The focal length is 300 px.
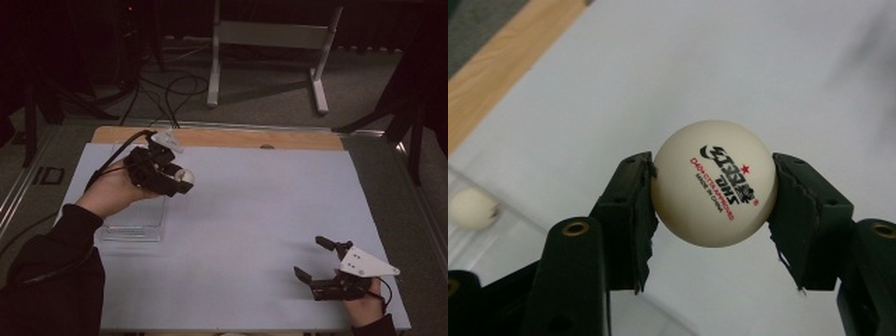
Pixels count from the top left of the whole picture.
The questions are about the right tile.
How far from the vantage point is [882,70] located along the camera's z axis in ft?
1.115

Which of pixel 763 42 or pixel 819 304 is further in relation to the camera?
pixel 763 42

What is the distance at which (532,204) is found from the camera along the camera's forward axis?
307 millimetres

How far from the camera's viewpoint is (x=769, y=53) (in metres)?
0.357

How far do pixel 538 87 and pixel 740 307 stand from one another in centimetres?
31.8

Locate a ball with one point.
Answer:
(713,183)

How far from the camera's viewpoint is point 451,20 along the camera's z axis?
1256mm

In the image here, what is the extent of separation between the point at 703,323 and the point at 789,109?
23.4cm

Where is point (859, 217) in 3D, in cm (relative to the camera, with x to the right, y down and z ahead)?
(18.1, 4.8, 28.6)

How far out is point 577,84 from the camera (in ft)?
1.165

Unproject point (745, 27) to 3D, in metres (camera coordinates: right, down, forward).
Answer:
(0.091, -0.174, 0.372)

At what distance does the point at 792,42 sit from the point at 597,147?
0.263 meters

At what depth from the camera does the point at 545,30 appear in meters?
0.413

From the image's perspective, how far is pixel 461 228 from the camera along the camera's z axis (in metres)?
0.303

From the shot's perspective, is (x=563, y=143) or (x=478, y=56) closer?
(x=563, y=143)

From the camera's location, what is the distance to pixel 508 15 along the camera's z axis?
49.14 inches

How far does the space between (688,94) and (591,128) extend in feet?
0.372
